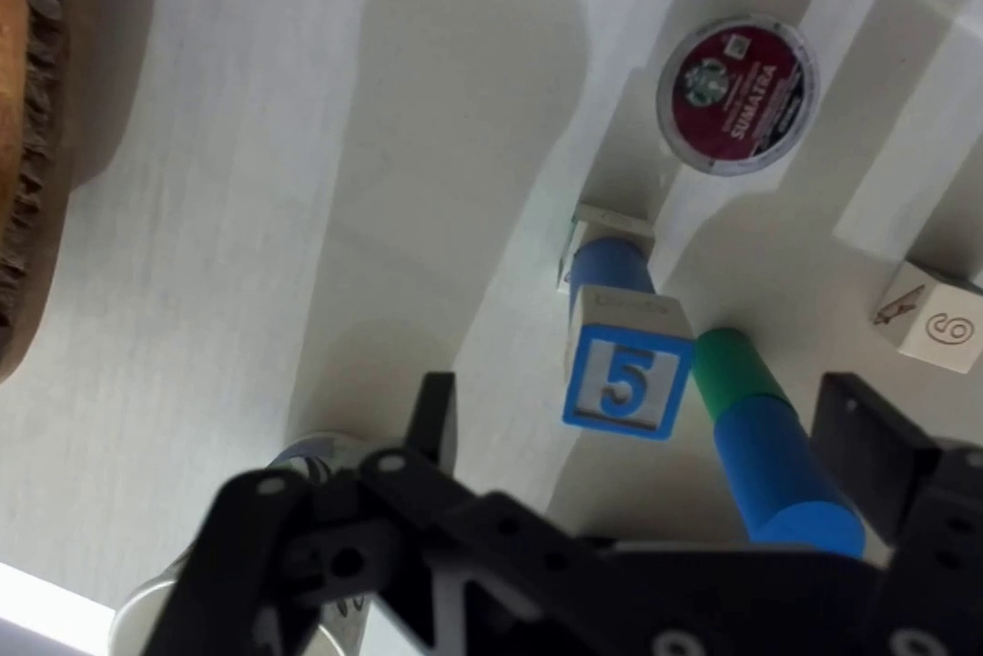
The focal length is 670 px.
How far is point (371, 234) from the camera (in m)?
0.284
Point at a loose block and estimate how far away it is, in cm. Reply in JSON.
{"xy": [942, 317], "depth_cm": 24.8}
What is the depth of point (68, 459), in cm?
34.5
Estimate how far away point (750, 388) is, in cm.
24.0
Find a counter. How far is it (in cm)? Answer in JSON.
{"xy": [421, 182], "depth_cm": 27.4}
